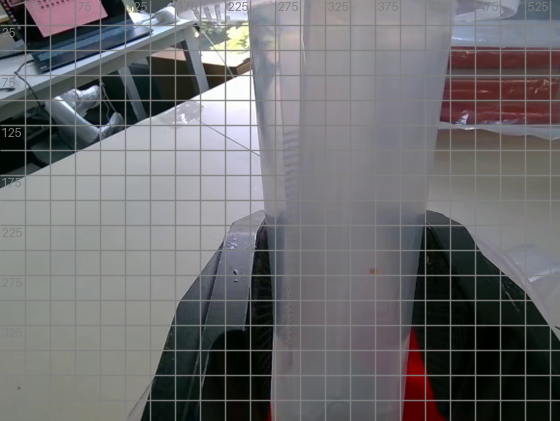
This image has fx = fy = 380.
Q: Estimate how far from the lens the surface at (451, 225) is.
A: Maybe 74 mm.
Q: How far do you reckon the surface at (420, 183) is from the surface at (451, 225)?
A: approx 12 mm
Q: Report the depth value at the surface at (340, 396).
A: Looks like 83 mm.
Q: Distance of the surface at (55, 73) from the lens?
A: I'd estimate 912 mm.
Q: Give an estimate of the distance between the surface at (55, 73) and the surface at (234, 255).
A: Around 1053 mm, point to point.
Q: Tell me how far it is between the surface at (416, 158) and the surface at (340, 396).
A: Straight line: 54 mm.
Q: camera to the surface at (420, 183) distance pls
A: I'd estimate 70 mm.
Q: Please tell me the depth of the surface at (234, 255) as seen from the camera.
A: Looks like 71 mm.
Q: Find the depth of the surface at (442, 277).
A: Estimated at 67 mm.
